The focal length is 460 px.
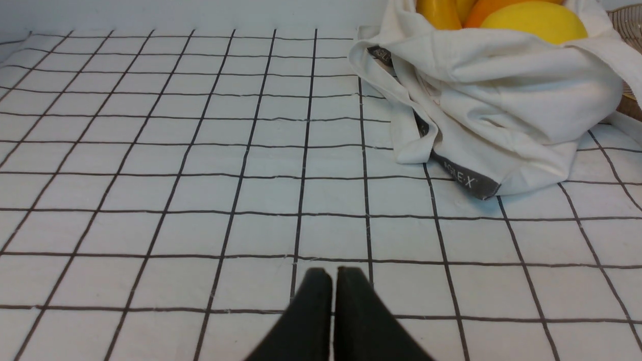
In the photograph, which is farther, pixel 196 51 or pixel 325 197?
pixel 196 51

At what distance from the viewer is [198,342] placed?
254 millimetres

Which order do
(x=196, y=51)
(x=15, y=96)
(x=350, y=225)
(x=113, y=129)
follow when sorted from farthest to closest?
(x=196, y=51), (x=15, y=96), (x=113, y=129), (x=350, y=225)

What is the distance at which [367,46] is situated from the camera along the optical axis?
0.428m

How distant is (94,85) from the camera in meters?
0.461

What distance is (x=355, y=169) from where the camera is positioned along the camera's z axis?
36.1 centimetres

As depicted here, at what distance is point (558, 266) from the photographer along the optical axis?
0.290 meters

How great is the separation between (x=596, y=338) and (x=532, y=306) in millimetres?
35

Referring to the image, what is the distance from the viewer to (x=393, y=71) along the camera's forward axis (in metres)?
0.445

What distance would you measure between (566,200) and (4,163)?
1.412 feet

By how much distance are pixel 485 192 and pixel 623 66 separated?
0.125 metres

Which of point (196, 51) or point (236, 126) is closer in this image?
point (236, 126)

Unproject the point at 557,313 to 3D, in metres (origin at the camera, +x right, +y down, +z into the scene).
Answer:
(0.136, 0.077, 0.265)

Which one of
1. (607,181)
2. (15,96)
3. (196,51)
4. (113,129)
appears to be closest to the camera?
(607,181)

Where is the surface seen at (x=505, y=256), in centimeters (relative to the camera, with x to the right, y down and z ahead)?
(11.9, 4.9, 29.6)

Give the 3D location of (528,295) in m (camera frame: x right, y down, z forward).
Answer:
(0.124, 0.069, 0.274)

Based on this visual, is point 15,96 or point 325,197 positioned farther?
point 15,96

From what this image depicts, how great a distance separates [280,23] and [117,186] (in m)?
0.296

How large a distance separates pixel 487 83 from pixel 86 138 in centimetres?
33.1

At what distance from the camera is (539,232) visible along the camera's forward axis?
31.1 cm

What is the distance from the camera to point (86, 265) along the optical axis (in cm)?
29.3

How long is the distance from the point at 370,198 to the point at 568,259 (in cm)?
13.4

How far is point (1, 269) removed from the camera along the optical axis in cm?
29.1
